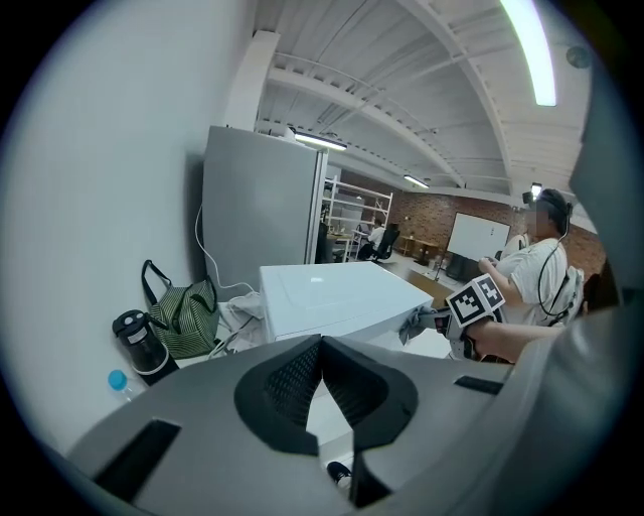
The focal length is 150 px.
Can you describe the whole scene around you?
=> I'm in a large indoor workspace with a white beamed ceiling, strip lights and a brick wall with a whiteboard in the background. Near my dark gripper jaws is a white box-like surface, with a green striped bag, a black bottle and a blue-capped bottle beside the wall on the left. A person wearing a white shirt and headgear sits on the right, and another person sits farther back near some white shelving.
Which is further off, the green striped bag at 186,317 or the point at 259,332?
=> I'd go with the point at 259,332.
Looking at this photo, what's the depth of the point at 363,309?
=> Close to 31.7 centimetres.
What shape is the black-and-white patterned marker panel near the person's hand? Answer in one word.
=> Square
I'd like the distance from the camera to the point at 262,220.
=> Maybe 69.0 centimetres.
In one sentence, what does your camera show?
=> It shows a fisheye view past dark gripper jaws toward a white box-like surface, with a striped bag and bottles on the left and a seated person in a white shirt on the right.
